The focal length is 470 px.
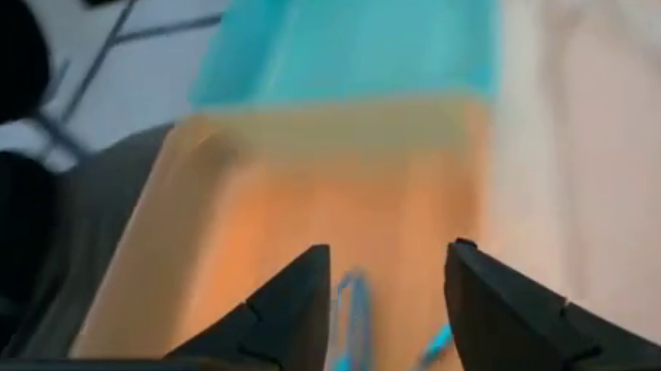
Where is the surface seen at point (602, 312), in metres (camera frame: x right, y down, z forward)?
(0.124, 0.058, 0.210)

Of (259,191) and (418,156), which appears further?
(259,191)

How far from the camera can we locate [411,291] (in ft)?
0.815

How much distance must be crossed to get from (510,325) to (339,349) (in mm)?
188

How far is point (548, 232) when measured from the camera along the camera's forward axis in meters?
0.237

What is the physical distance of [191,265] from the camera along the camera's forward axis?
30.1cm

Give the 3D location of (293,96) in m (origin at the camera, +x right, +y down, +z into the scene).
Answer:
(-0.028, -0.068, 0.359)

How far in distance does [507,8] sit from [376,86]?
10.7cm

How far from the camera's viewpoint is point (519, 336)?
0.228 ft

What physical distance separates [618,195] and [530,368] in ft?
0.671

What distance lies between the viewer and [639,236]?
22.0 centimetres

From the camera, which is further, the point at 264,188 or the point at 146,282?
the point at 264,188

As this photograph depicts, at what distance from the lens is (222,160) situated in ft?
1.044

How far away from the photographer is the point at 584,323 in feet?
0.216

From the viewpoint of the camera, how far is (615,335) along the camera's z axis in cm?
6.3

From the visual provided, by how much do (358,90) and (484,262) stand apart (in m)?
0.260

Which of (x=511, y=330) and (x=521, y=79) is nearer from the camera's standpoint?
(x=511, y=330)
